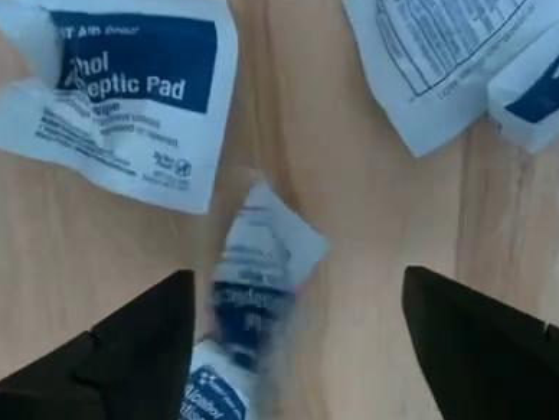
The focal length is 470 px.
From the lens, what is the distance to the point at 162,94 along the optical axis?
89 millimetres

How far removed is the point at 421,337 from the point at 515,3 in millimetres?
68

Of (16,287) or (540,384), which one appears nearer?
(540,384)

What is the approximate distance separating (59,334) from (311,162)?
0.077 meters

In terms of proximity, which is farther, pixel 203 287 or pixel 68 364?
pixel 203 287

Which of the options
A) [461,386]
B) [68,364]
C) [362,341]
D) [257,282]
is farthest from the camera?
[362,341]

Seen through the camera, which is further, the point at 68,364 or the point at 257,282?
the point at 257,282

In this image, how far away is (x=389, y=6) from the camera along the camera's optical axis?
3.60 inches

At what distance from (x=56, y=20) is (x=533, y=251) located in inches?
4.82

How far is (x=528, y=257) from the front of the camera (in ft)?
0.408

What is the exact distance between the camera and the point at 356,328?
12.7 cm

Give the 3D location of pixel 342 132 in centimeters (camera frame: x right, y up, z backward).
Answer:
(1.4, 1.7, -10.3)

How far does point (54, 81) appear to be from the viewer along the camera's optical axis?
87 millimetres

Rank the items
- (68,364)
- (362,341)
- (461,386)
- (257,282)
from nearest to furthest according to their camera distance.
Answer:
(68,364), (461,386), (257,282), (362,341)

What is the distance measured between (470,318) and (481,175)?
45mm

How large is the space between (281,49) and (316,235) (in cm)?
4.2

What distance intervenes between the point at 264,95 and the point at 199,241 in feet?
0.122

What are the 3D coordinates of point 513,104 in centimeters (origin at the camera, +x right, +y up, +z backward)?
(4.7, 2.1, -9.6)

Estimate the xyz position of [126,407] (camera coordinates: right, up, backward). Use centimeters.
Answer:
(-2.2, -2.8, -6.5)

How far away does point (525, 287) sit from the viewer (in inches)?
5.06

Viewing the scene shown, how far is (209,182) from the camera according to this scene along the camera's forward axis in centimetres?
9.9

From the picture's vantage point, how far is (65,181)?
0.326ft

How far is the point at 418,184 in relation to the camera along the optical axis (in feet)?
0.363
